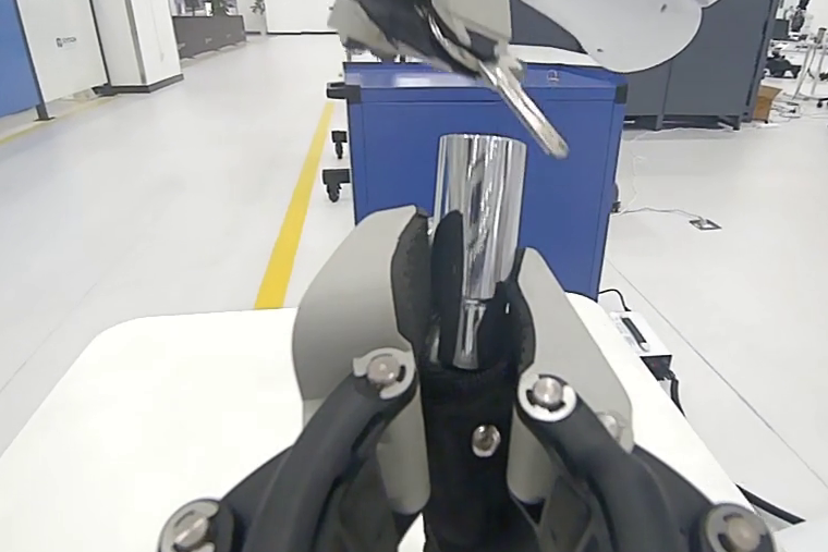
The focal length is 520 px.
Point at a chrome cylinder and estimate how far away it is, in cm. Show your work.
Pixel: (478, 203)
Opposite edges: (473, 356), (483, 133)
Apparent span = sqrt((483 - 473)^2 + (356 - 133)^2) = 223 px
Real span: about 4.8 cm
Depth = focal length * real span / apparent span = 520 * 4.8 / 223 = 11.2 cm
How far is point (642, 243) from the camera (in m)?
2.436
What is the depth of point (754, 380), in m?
1.550
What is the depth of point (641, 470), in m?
0.077
